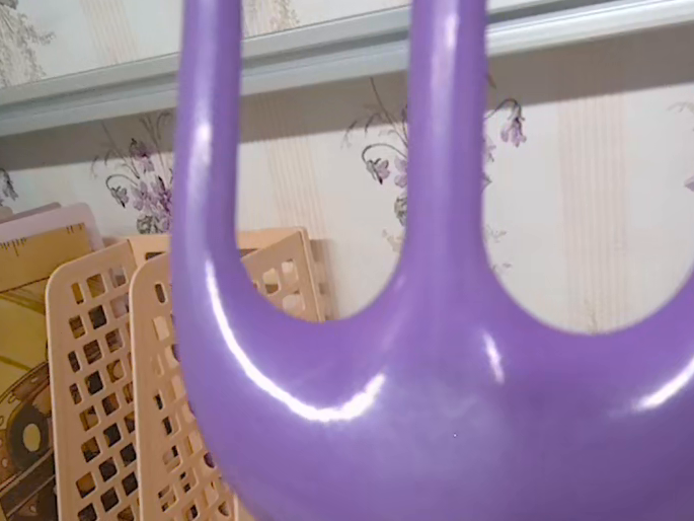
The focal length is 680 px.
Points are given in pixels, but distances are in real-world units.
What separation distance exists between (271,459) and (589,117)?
14.92 inches

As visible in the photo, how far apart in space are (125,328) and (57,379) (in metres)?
0.066

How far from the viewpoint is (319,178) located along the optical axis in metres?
0.496

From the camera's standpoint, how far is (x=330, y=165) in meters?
0.489

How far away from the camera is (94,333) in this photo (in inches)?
20.60

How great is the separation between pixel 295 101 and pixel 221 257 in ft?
1.358

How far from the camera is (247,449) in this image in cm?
7.7

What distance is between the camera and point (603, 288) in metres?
0.427

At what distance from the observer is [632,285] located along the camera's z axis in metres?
0.419

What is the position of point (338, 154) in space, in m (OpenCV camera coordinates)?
(-0.003, -0.064, 0.484)

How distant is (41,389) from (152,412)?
97 millimetres

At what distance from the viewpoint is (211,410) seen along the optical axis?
0.267 feet

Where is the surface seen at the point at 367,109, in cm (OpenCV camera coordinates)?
(1.6, -8.8, 46.7)

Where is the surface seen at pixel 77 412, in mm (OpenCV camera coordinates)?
(-192, 105, 506)

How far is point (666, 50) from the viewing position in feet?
1.250

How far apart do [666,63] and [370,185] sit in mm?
196

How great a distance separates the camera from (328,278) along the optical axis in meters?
0.512
